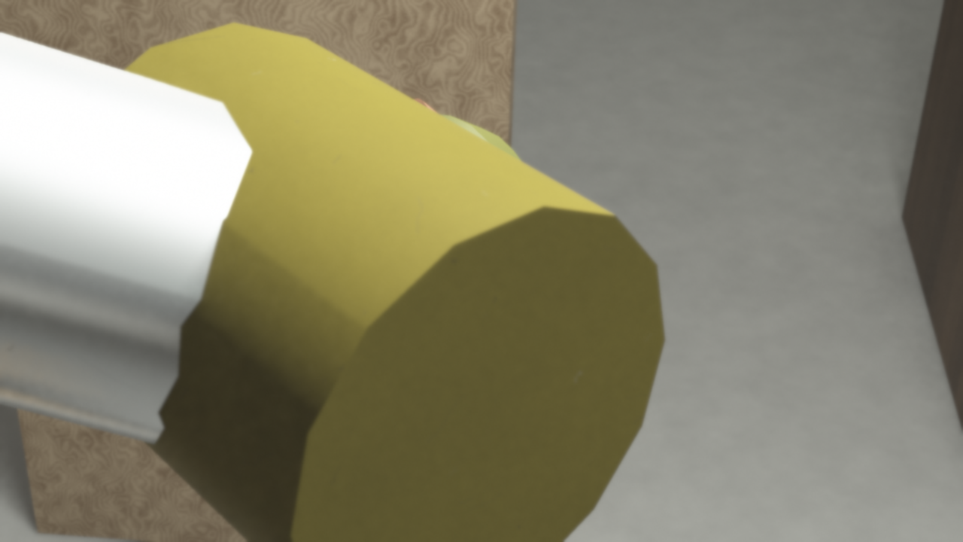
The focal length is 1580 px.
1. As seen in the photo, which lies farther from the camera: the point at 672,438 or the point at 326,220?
It would be the point at 672,438.
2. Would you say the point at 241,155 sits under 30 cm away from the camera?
yes
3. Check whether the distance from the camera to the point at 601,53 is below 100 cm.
no
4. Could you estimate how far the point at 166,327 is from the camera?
Approximately 21.8 cm.
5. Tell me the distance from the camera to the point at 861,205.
About 268.2 cm from the camera.
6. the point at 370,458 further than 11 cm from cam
yes
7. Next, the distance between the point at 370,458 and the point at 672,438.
I get 195.7 cm.
